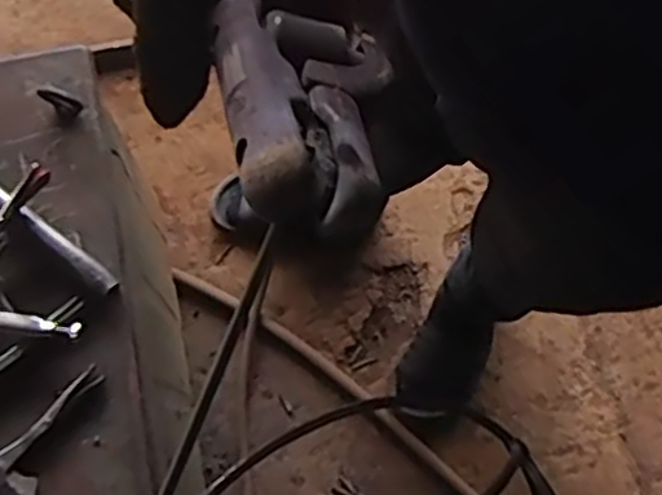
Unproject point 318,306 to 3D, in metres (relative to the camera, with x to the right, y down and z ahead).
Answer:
(-0.018, 0.084, 1.213)

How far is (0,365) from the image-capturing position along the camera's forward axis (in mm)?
665

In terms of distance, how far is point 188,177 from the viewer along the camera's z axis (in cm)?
126.7

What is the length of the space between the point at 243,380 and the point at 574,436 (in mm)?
472

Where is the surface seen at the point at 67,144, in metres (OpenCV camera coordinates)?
(-0.226, -0.090, 0.708)

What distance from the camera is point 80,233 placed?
0.690 m

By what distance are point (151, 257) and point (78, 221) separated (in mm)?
518

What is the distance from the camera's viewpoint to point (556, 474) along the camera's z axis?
1.184 m

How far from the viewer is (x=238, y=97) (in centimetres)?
24.8

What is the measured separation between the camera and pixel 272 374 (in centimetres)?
120.7

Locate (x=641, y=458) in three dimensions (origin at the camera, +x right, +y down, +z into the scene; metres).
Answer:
(0.437, 0.293, 1.189)

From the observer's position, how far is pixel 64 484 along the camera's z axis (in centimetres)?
65.7

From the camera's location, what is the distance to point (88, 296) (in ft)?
2.207

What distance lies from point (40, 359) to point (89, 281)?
0.231ft

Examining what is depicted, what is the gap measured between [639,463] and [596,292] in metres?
0.656

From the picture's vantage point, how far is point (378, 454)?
1187 mm

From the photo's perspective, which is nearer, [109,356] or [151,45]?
[151,45]

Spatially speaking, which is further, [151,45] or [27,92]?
[27,92]

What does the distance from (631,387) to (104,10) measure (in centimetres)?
100.8

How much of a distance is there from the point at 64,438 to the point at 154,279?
53.9 cm
